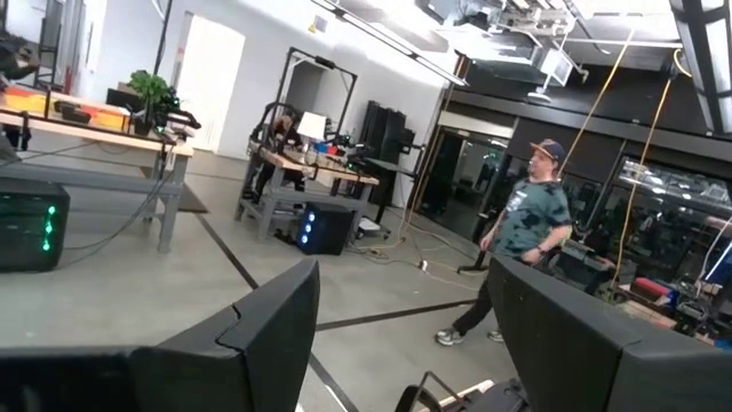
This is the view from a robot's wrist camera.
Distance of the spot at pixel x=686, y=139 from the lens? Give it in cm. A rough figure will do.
432
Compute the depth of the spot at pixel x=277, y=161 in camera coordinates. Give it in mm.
3450
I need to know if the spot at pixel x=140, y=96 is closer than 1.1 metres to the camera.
nope
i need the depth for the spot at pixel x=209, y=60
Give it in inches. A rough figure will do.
198
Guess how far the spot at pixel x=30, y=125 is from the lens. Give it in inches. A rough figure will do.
85
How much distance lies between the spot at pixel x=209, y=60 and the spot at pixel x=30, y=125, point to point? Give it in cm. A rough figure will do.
327
